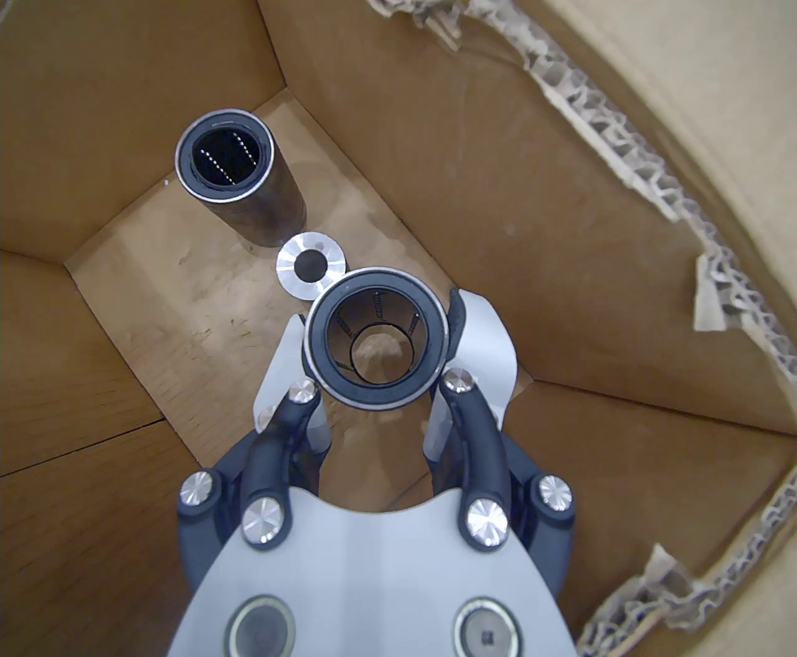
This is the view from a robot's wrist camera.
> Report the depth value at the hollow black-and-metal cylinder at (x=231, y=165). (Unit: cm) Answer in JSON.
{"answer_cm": 16.5}
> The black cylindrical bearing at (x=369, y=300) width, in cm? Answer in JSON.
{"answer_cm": 4.8}
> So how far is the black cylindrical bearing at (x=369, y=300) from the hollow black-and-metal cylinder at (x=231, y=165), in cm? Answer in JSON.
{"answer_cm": 12.7}
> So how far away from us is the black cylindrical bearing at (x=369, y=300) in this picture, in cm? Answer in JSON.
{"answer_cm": 11.1}
